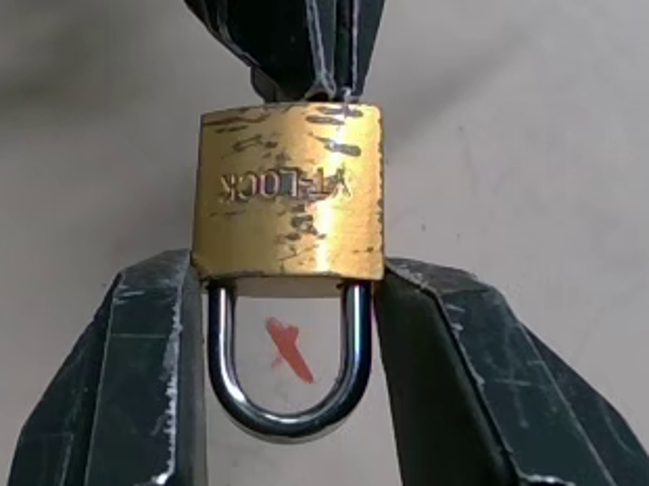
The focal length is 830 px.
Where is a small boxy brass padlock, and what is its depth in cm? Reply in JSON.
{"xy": [291, 222], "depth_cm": 10.4}
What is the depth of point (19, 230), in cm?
18.2
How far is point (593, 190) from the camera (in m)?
0.265
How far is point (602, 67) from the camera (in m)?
0.307
